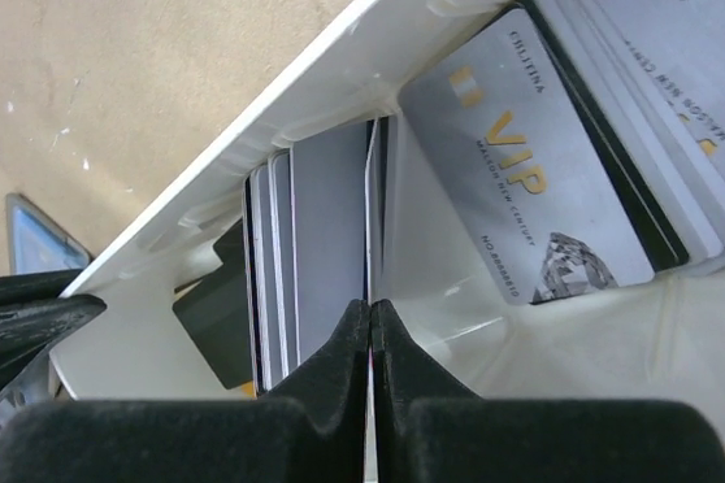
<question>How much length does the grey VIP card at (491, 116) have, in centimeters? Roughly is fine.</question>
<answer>Looks like 9 cm.</answer>
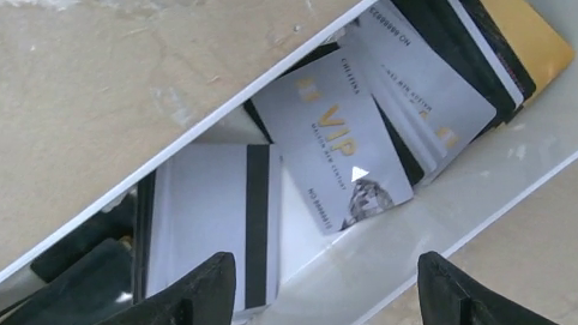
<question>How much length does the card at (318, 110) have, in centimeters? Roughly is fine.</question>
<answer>Looks like 8 cm.</answer>
